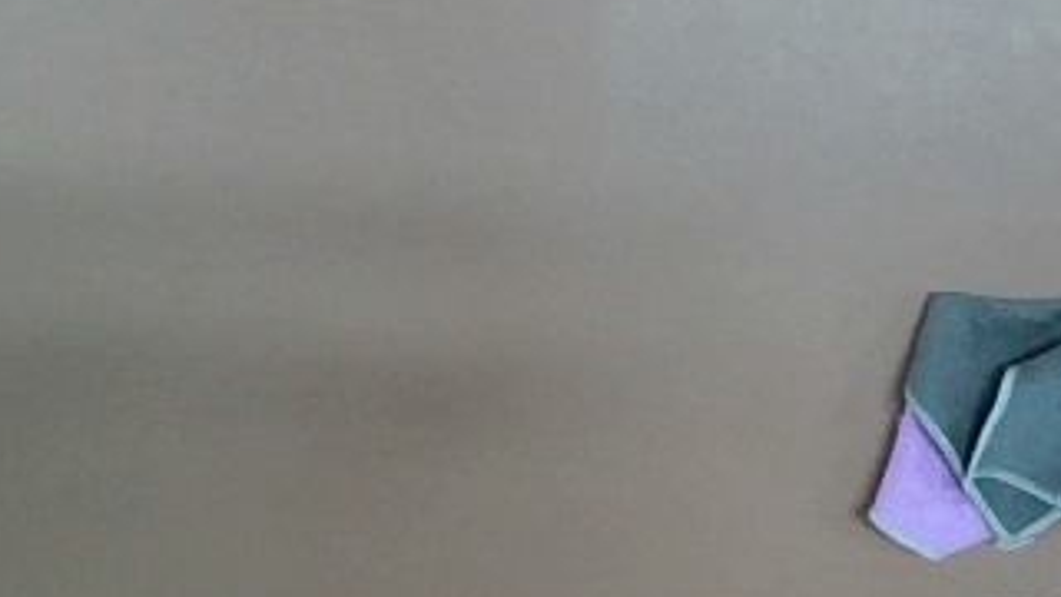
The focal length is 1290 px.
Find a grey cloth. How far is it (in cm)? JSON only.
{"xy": [1046, 406], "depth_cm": 61.6}
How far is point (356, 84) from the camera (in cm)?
62.6
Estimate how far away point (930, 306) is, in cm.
63.7
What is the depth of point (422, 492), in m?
0.64
